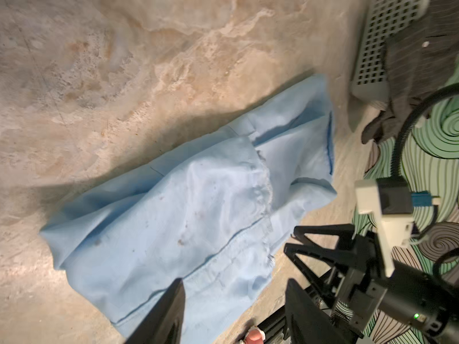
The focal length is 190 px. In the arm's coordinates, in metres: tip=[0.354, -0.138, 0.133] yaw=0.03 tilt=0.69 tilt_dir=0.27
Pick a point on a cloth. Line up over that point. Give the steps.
Cloth: pixel (195, 218)
Going straight down, the gripper lands at: (157, 207)
Gap right in the picture: about 0.035 m
Gap up in the picture: about -0.022 m
Picture right, in the arm's axes = (cos(yaw), sin(yaw)) = (cos(0.03), sin(0.03)) = (1.000, 0.030)
Picture up, in the arm's axes = (-sin(yaw), cos(yaw)) = (-0.030, 1.000)
Move = gap right * picture right + gap up * picture up = 0.035 * (1.000, 0.030) + (-0.022) * (-0.030, 1.000) = (0.036, -0.021) m
Target = tip + move = (0.354, -0.138) + (0.036, -0.021) = (0.390, -0.159) m
Distance to move = sqrt(0.036^2 + (-0.021)^2) = 0.042 m
Lined up to begin with (within 0.02 m)? 0.042 >= 0.02, so no
